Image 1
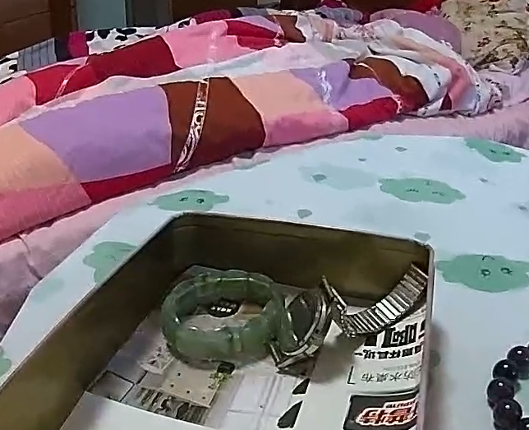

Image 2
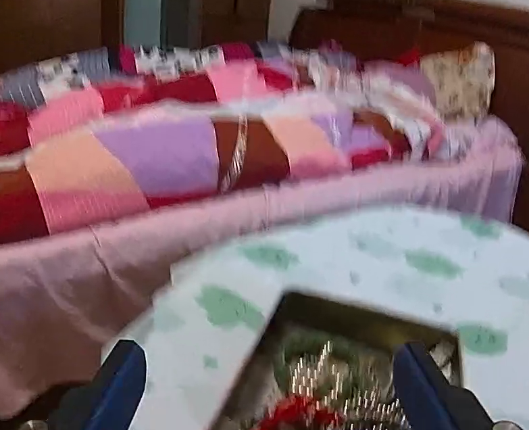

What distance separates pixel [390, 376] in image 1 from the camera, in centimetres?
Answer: The camera is 22.1 cm from pixel [390, 376] in image 1.
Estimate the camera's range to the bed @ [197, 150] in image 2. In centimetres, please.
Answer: 87.1 cm or so.
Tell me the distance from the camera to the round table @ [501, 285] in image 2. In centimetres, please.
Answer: It's 41.3 cm away.
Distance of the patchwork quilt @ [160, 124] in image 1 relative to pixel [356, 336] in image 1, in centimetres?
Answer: They're about 68.8 cm apart.
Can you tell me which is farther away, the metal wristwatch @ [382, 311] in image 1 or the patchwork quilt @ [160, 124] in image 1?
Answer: The patchwork quilt is the more distant one.
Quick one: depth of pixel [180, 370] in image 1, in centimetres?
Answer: That's 23.5 cm.
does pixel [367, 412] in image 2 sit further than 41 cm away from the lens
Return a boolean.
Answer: false
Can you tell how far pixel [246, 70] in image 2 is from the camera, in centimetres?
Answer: Estimated at 130.1 cm.
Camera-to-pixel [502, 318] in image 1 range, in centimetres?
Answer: It's about 26.0 cm away.
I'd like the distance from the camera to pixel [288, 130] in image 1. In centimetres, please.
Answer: Estimated at 97.3 cm.
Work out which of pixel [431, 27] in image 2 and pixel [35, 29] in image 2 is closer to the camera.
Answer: Pixel [431, 27] in image 2 is closest.
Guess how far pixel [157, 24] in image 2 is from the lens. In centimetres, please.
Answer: Depth: 362.4 cm.
